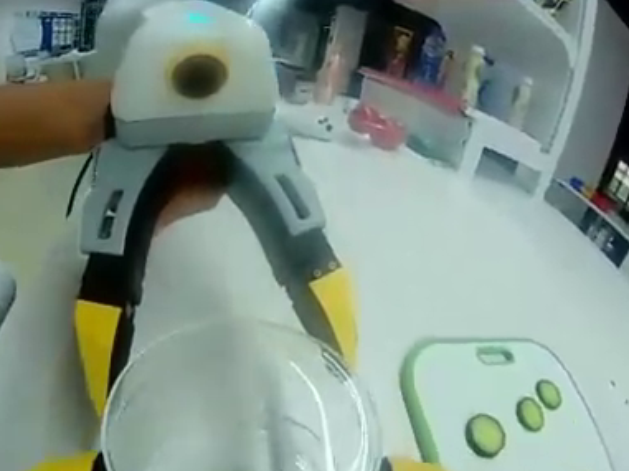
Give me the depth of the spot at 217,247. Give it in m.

0.290 meters or so.

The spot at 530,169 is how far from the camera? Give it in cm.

95.0 centimeters or so.

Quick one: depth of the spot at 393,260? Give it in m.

I'd estimate 0.344 meters.

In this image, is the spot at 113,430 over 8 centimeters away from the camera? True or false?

True.

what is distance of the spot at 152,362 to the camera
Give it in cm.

I'd say 12.8 centimeters.

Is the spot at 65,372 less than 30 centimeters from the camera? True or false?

True.

